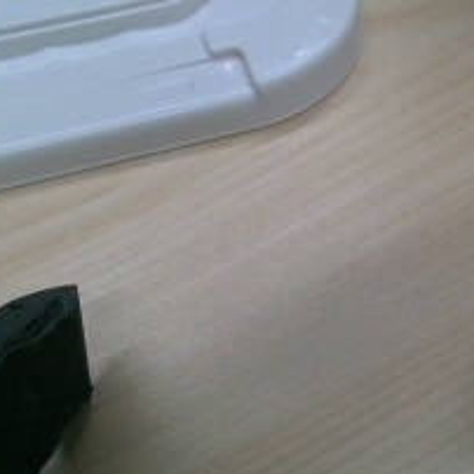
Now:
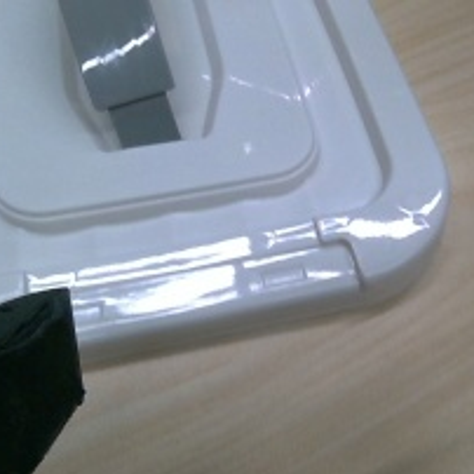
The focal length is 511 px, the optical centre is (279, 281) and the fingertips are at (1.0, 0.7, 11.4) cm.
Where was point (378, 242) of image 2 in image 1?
[275, 47]
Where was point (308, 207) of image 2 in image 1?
[200, 28]
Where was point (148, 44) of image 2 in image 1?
out of view
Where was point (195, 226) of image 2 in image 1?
[75, 59]
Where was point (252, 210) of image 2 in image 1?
[138, 39]
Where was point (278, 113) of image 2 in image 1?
out of view
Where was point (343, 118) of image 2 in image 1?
out of view
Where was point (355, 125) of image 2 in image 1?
out of view
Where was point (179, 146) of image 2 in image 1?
out of view
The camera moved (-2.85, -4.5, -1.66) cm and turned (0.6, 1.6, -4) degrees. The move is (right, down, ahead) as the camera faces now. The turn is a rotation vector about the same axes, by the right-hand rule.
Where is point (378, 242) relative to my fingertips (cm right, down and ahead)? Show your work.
Same point in image 1: (275, 47)
Lens distortion: small
Without the rotation = (275, 47) rotated by (-0.6, -1.6, 4) degrees = (277, 53)
Parallax in y = 53 - 242 = -189 px
Pixels from centre = 53 - 281 = -228 px
Depth = (focal length * move down - pixels from centre * move ahead) / parallax = (511 * (-4.5) - (-228) * (-1.66)) / (-189) = (-2299.5 - 378.48) / (-189) = -2677.98 / (-189) = 14.2 cm
Right of the camera = (x - centre x) * depth / focal length = (378 - 279) * 14.2 / 511 = 2.8 cm
Down from the camera = (y - centre y) * depth / focal length = (242 - 281) * 14.2 / 511 = -1.1 cm
From the fingertips = (right, down, depth) - fingertips = (2.8, -1.1, 14.2) - (1.0, 0.7, 11.4) = (1.8, -1.8, 2.8) cm
If I closed now, would that point be between the fingertips? no
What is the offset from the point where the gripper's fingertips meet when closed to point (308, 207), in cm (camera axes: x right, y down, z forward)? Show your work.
Same point in image 1: (200, 28)
Lens distortion: small
Without the rotation = (200, 28) rotated by (-0.6, -1.6, 4) degrees = (203, 28)
Parallax in y = 28 - 207 = -179 px
Pixels from centre = 28 - 281 = -253 px
Depth = (focal length * move down - pixels from centre * move ahead) / parallax = (511 * (-4.5) - (-253) * (-1.66)) / (-179) = (-2299.5 - 419.98) / (-179) = -2719.48 / (-179) = 15.2 cm
Right of the camera = (x - centre x) * depth / focal length = (308 - 279) * 15.2 / 511 = 0.9 cm
Down from the camera = (y - centre y) * depth / focal length = (207 - 281) * 15.2 / 511 = -2.2 cm
From the fingertips = (right, down, depth) - fingertips = (0.9, -2.2, 15.2) - (1.0, 0.7, 11.4) = (-0.1, -2.9, 3.8) cm
If I closed now, would that point be between the fingertips? no
